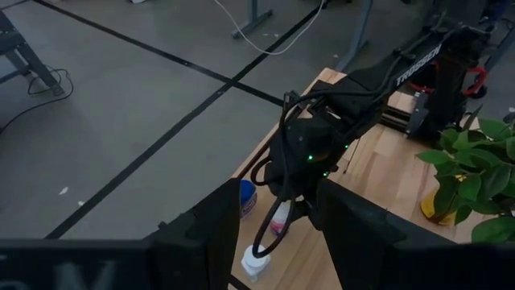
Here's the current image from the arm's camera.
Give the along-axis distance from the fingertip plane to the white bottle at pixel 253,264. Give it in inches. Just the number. 9.6
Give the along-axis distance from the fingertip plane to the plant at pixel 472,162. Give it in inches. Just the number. 6.1
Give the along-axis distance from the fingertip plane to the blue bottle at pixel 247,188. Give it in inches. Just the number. 14.3
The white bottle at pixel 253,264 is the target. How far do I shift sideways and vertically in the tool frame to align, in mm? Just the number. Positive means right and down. -21, 276
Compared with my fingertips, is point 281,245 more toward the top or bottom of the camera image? bottom
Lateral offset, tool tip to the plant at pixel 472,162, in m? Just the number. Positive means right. 0.214
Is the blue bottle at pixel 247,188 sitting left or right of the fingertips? left
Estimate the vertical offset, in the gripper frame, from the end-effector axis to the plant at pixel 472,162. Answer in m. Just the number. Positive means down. 0.052
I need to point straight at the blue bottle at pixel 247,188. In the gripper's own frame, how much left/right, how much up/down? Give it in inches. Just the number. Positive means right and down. -1.4, 7.8
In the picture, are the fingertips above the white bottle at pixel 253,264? yes
